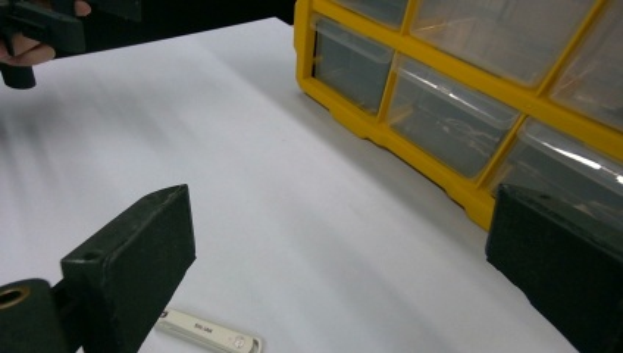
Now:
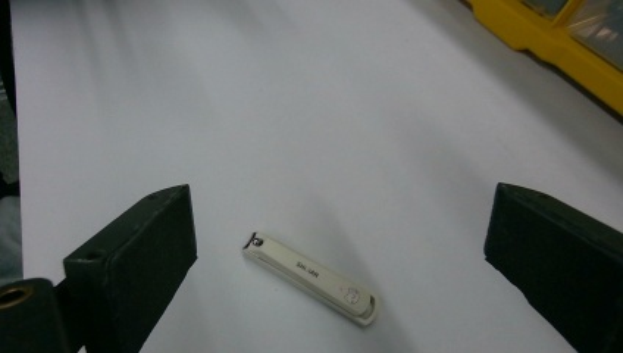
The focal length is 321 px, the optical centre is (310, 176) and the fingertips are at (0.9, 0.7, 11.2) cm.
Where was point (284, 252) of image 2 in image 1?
[184, 318]
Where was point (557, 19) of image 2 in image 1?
[378, 118]
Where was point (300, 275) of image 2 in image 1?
[197, 333]
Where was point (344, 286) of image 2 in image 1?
[232, 335]
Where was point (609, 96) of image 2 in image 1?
[421, 167]
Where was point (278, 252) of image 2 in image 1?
[179, 319]
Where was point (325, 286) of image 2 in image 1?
[217, 338]
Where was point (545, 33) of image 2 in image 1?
[374, 127]
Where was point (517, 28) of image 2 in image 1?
[358, 124]
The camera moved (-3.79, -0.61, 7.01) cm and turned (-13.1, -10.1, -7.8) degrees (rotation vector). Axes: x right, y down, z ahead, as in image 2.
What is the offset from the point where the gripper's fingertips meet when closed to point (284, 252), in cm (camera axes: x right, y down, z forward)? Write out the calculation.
Same point in image 1: (184, 318)
Lens distortion: small
With the camera's turn undone = (184, 318) rotated by (13.1, 10.1, 7.8) degrees = (240, 220)
Disparity in x = 240 − 284 = -44 px
Pixels from centre = 240 − 310 = -70 px
Depth = (focal length × move right − pixels from centre × move ahead) ÷ disparity = (321 × (-3.79) − (-70) × 7.01) ÷ (-44) = (-1216.59 − (-490.7)) ÷ (-44) = -725.89 ÷ (-44) = 16.5 cm
Right of the camera = (x − centre x) × depth ÷ focal length = (284 − 310) × 16.5 ÷ 321 = -1.3 cm
Down from the camera = (y − centre y) × depth ÷ focal length = (252 − 176) × 16.5 ÷ 321 = 3.9 cm
From the fingertips = (right, down, depth) − fingertips = (-1.3, 3.9, 16.5) − (0.9, 0.7, 11.2) = (-2.2, 3.2, 5.3) cm
If I closed now, would that point be between the fingertips? no
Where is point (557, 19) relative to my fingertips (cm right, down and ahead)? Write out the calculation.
Same point in image 1: (378, 118)
Lens distortion: small
With the camera's turn undone = (378, 118) rotated by (13.1, 10.1, 7.8) degrees = (461, 47)
Disparity in x = 461 − 557 = -96 px
Pixels from centre = 461 − 310 = 151 px
Depth = (focal length × move right − pixels from centre × move ahead) ÷ disparity = (321 × (-3.79) − 151 × 7.01) ÷ (-96) = (-1216.59 − 1058.51) ÷ (-96) = -2275.1 ÷ (-96) = 23.7 cm
Right of the camera ≈ 18.4 cm
Down from the camera ≈ -11.7 cm
From the fingertips = (right, down, depth) − fingertips = (18.4, -11.7, 23.7) − (0.9, 0.7, 11.2) = (17.5, -12.4, 12.5) cm
If I closed now, would that point be between the fingertips? no
